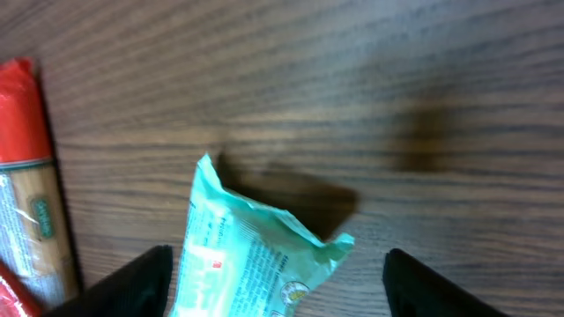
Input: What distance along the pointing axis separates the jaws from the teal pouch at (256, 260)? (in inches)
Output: 0.8 inches
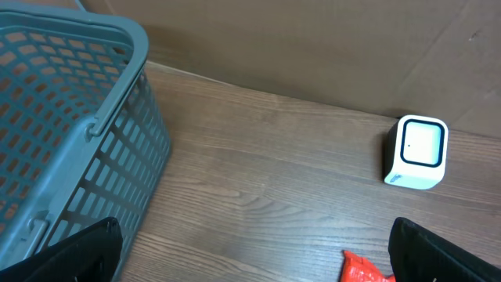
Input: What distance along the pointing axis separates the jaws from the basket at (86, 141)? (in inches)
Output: 6.7 inches
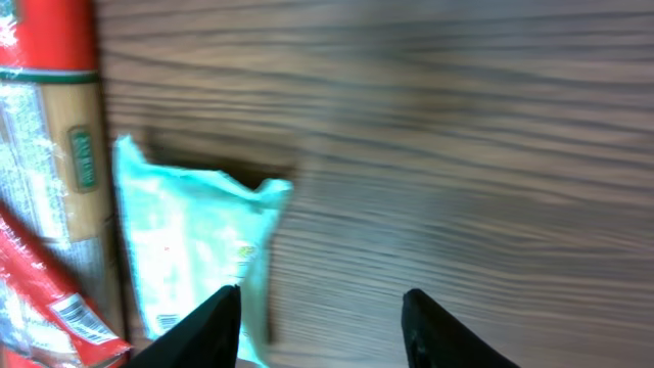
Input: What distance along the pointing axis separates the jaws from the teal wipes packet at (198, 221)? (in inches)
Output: 2.1 inches
